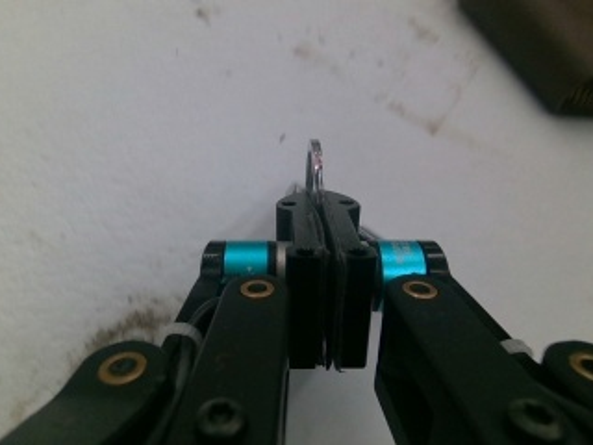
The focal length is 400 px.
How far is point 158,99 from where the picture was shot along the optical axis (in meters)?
0.153

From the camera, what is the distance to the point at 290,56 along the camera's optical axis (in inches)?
7.25

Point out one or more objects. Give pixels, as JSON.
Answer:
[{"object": "small metal ring", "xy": [315, 165]}]

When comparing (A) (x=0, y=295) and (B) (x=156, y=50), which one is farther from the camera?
(B) (x=156, y=50)

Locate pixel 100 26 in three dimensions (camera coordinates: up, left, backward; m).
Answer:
(0.084, 0.084, -0.169)

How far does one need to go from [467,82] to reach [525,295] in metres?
0.113

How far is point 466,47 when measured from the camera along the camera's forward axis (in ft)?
0.721

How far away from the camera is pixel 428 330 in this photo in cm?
6.4

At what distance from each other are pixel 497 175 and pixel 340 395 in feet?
0.375

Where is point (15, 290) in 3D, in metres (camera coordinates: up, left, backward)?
(-0.018, 0.076, -0.105)

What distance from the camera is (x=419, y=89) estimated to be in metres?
0.190

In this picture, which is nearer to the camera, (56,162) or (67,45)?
(56,162)

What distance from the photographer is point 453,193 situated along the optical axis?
0.519 feet

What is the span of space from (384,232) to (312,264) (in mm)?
67

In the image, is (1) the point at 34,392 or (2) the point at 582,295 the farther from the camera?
(2) the point at 582,295

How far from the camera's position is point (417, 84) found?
19.2 centimetres

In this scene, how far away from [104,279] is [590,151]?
0.697 feet

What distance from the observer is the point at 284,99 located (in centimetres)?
16.8
